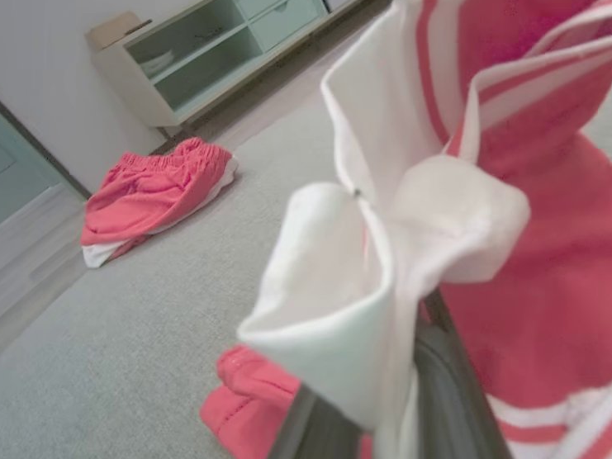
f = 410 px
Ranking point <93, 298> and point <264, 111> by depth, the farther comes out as point <264, 111>.
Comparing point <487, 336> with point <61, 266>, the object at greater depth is point <61, 266>.
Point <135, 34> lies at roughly 5.7 feet from the camera.
